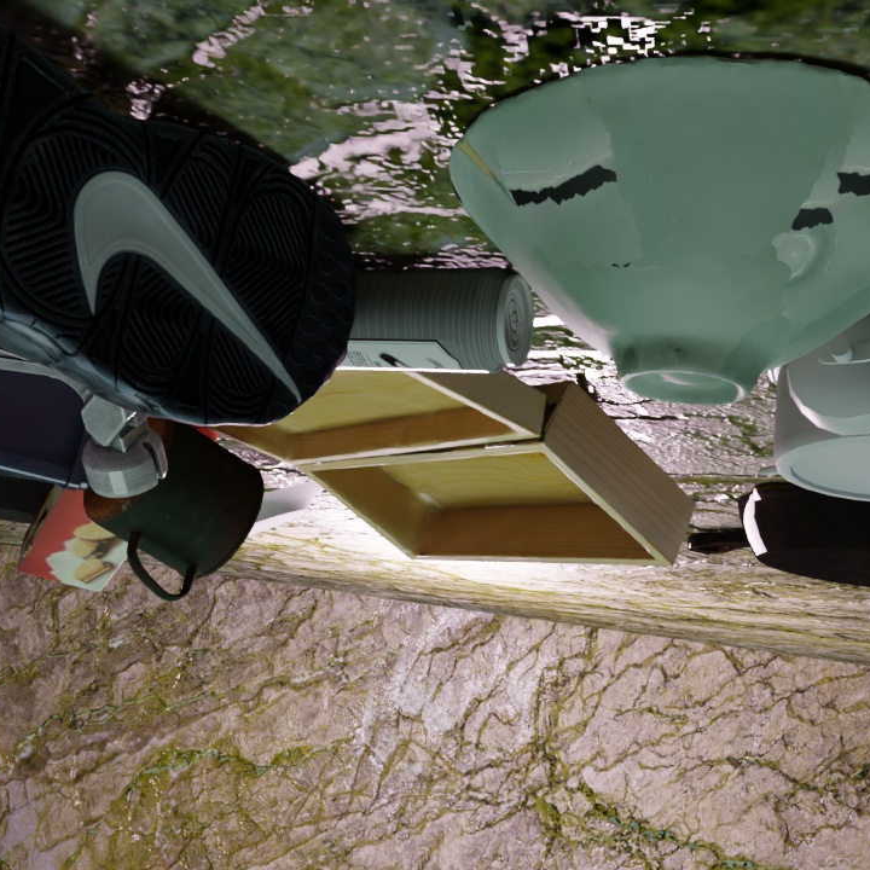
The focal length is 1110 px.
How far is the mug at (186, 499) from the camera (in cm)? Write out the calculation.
Edge pixels: (252, 465), (145, 585)
True size: about 10.0 cm
Size in the image = sqrt((252 - 145)^2 + (585 - 465)^2) = 161 px
Distance from the camera = focal length * true size / size in the image = 1110 * 10.0 / 161 = 68.9 cm
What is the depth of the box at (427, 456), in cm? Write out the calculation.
Edge pixels: (218, 431), (636, 443)
True size: about 25.3 cm
Size in the image = sqrt((636 - 218)^2 + (443 - 431)^2) = 418 px
Distance from the camera = focal length * true size / size in the image = 1110 * 25.3 / 418 = 67.2 cm
